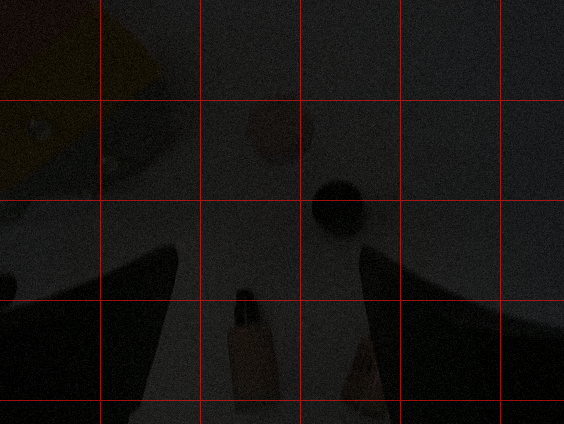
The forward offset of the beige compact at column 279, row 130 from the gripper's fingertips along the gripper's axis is 20.1 cm.
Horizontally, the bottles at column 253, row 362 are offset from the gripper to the left.
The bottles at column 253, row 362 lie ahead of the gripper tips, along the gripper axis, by 0.7 cm.
